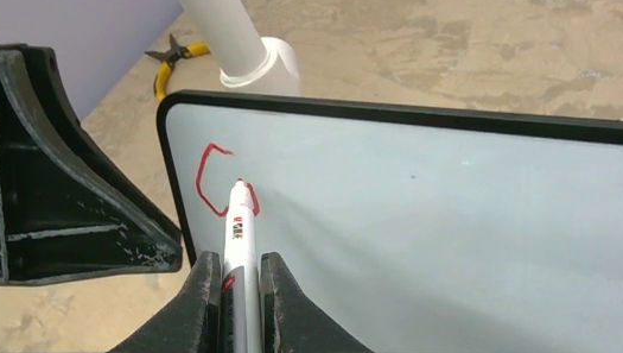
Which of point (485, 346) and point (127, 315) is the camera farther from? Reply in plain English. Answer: Point (127, 315), I'd say.
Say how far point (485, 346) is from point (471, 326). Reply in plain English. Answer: Best guess: 1.0 centimetres.
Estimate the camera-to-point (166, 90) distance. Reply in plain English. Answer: The camera is 64.2 centimetres from point (166, 90).
